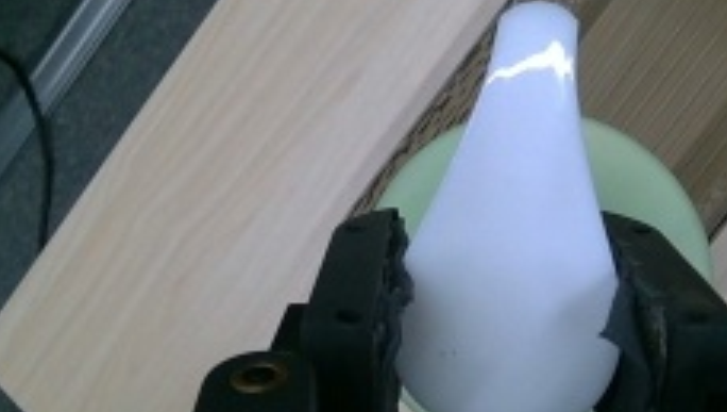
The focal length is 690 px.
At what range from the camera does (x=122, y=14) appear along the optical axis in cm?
123.3

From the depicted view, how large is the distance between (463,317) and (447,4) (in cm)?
37.4

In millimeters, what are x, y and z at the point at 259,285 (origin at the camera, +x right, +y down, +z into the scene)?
(-67, 53, 467)

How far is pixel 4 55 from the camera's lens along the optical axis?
130.4cm

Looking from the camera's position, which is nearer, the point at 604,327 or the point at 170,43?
the point at 604,327

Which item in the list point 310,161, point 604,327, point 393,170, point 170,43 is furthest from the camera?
point 170,43

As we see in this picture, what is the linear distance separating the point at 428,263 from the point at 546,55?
0.034 meters

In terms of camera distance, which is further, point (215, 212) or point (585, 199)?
point (215, 212)

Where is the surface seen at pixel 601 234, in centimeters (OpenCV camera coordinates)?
(3.3, 0.4, 9.3)

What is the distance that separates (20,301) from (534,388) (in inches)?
20.18

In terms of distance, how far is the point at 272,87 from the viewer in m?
0.472

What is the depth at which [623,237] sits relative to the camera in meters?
0.103

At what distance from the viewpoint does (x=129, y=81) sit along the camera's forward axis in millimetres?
1225

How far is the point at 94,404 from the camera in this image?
0.500m

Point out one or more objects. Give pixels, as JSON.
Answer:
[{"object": "green bottle shoulder", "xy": [645, 177]}]

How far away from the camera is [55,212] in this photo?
1.256 m

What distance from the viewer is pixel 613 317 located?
3.51 inches

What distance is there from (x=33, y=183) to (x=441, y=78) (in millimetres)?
1046
